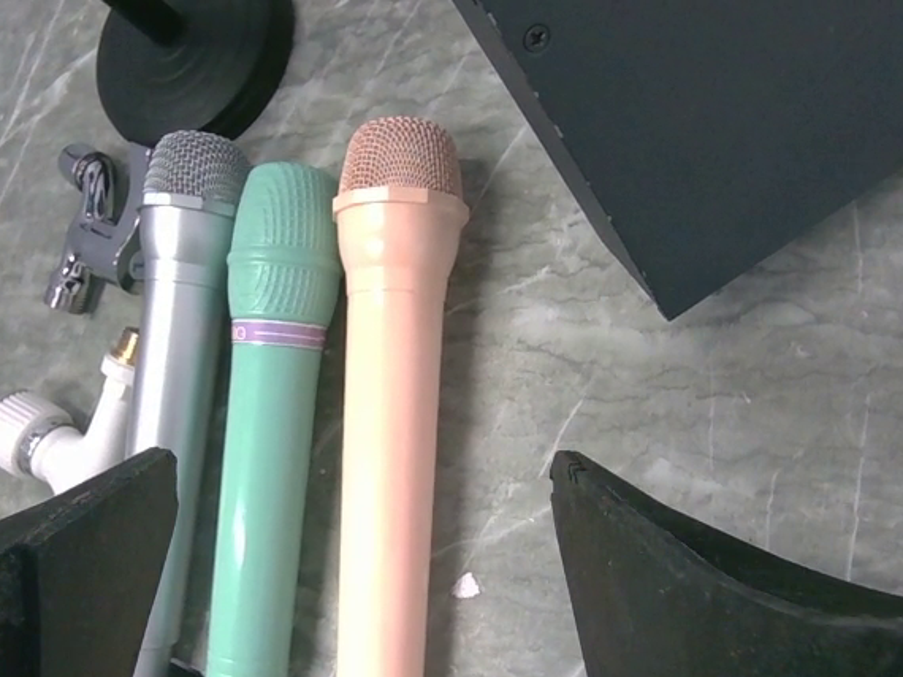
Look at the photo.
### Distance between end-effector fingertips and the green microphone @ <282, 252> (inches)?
5.0 in

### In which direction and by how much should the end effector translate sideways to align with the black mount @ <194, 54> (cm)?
Left 8.4 cm

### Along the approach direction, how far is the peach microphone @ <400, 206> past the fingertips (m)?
0.111 m

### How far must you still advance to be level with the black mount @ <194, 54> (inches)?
9.2 in

